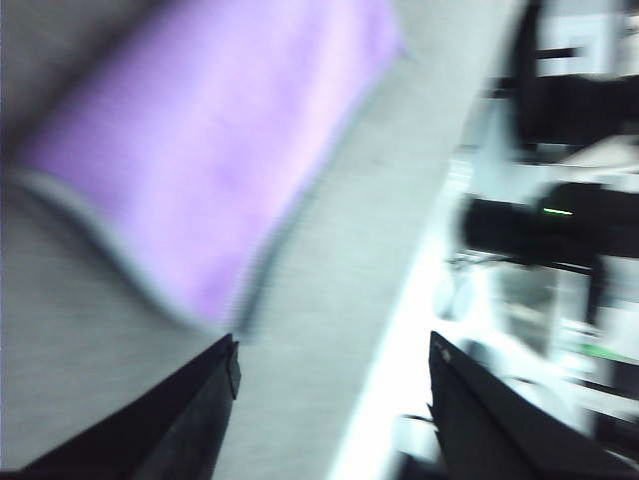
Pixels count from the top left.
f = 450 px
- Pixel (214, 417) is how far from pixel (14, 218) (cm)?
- roughly 9.2 centimetres
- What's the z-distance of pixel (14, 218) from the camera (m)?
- roughly 0.138 metres
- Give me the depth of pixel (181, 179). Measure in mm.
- roughly 165 millimetres
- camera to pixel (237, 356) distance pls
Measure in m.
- roughly 0.113 metres
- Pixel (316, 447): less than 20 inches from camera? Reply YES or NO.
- YES
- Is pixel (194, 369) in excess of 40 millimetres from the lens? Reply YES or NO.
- YES
